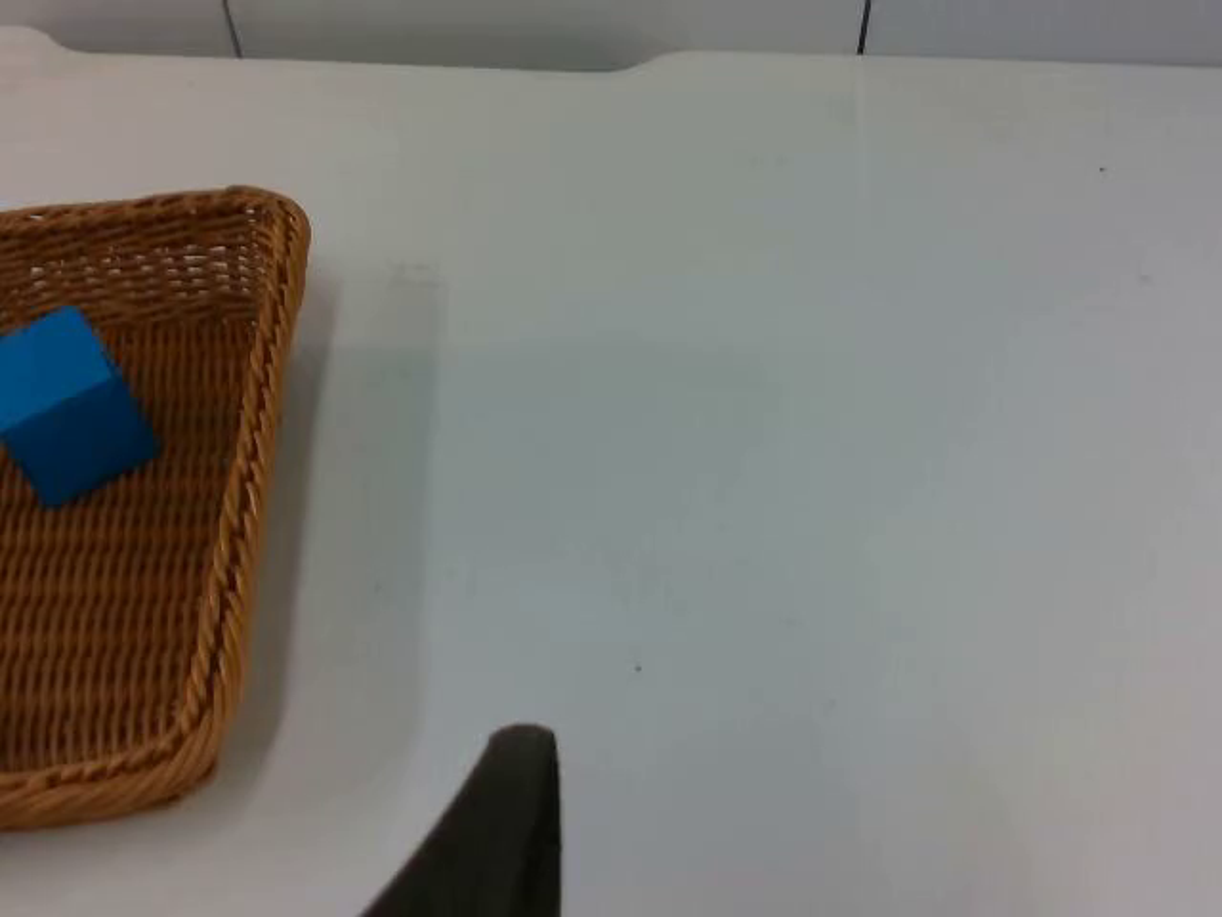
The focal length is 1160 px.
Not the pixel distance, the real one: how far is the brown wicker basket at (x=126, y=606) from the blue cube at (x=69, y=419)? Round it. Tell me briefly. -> I get 0.08 m.
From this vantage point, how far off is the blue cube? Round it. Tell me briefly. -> It's about 0.45 m away.
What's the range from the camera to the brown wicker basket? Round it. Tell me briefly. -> The camera is 0.45 m from the brown wicker basket.
